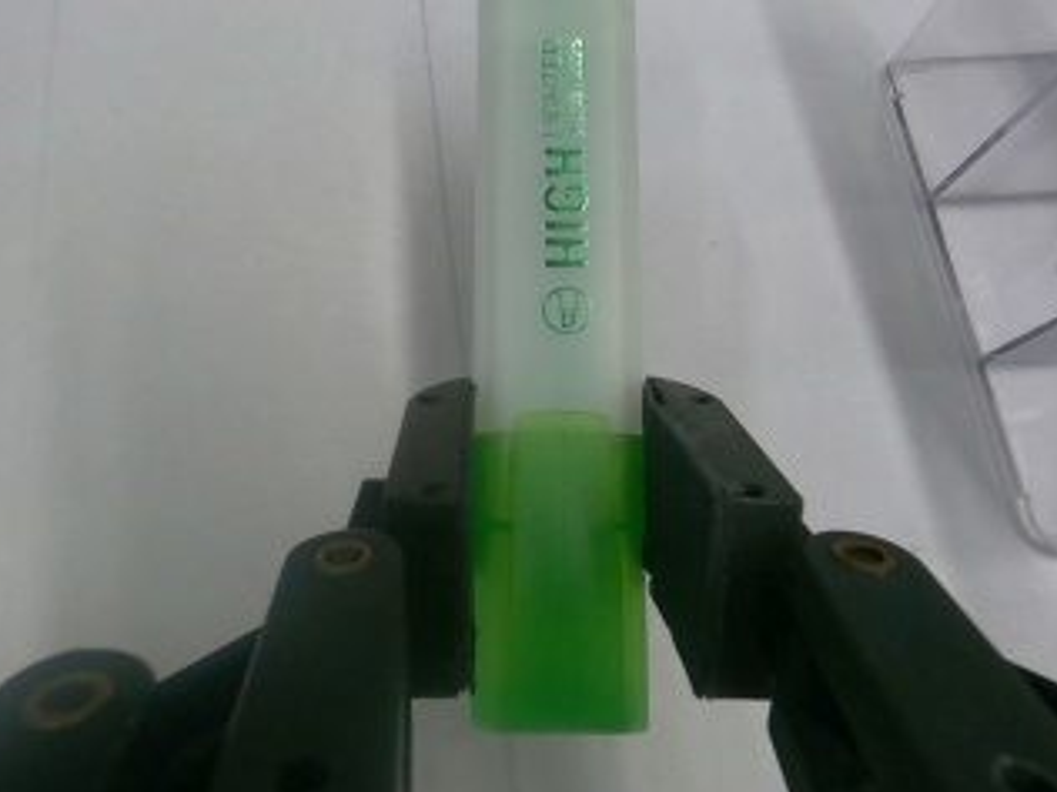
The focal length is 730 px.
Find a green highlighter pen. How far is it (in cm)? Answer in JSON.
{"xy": [560, 619], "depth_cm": 8.1}
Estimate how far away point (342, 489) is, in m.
0.148
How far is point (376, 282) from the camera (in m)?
0.163
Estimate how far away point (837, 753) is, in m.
0.061
